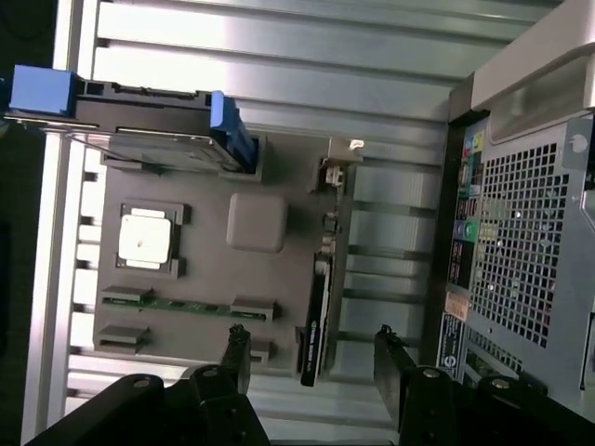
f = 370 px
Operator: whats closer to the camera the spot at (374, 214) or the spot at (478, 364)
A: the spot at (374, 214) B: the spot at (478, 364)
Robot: B
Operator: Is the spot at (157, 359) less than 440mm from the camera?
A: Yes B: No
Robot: A
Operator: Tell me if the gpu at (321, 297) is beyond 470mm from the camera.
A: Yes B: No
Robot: B
